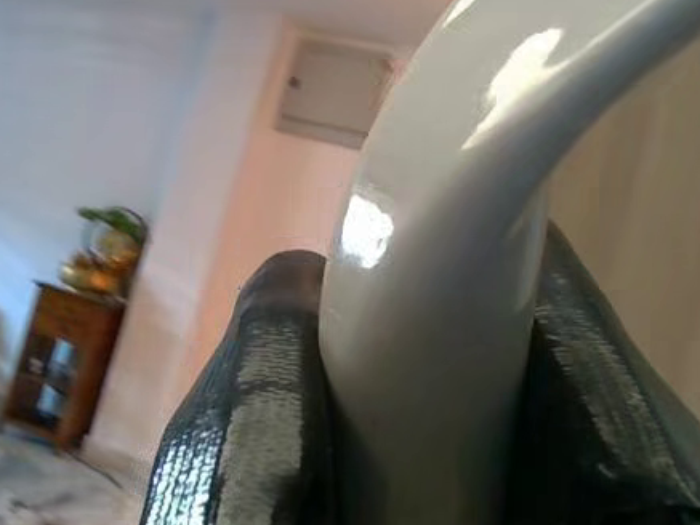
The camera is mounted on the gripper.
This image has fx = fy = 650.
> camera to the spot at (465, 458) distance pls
6.6 cm
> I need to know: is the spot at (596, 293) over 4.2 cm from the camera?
Yes
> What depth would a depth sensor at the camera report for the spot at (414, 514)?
6.9 cm
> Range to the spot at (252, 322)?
6.8 cm
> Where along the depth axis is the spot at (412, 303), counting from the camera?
5.8 cm
